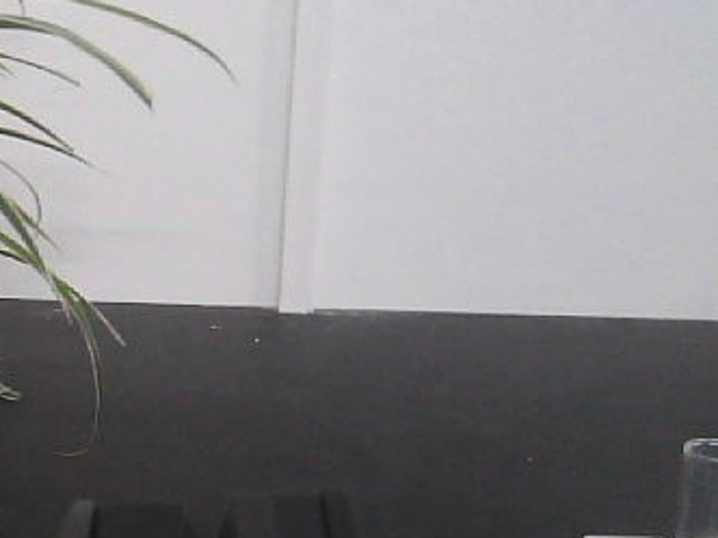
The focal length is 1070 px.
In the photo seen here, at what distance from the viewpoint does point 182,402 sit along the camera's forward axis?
26.17 inches

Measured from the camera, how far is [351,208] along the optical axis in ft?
2.846

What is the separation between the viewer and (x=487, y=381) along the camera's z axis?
752 millimetres

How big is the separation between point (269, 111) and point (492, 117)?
17.4 cm

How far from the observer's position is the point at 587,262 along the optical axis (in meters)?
0.912

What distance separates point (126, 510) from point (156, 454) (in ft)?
1.633

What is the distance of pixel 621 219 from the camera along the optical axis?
90.6cm

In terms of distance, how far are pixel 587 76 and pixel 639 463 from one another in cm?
34.4

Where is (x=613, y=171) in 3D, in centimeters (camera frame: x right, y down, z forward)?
(19.8, -7.6, 89.4)

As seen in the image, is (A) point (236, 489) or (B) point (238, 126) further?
(B) point (238, 126)

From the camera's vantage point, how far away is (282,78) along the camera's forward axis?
2.723 feet

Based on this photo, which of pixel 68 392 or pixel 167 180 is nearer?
pixel 68 392

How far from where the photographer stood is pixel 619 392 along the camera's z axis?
29.76 inches

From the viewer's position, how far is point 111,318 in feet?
2.676

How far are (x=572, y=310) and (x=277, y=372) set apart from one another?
300mm

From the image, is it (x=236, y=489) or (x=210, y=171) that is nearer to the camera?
(x=236, y=489)

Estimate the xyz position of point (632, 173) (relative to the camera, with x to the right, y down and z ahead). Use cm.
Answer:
(21.4, -7.5, 89.7)

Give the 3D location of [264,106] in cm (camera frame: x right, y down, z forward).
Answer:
(-7.3, -12.6, 83.4)

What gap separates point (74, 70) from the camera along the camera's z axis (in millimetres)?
802

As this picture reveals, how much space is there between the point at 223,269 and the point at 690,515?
23.52 inches

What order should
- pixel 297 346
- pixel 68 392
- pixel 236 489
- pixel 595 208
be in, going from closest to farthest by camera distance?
pixel 236 489, pixel 68 392, pixel 297 346, pixel 595 208

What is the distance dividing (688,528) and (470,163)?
0.588m

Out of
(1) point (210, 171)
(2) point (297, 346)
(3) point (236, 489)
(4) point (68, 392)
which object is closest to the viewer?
(3) point (236, 489)
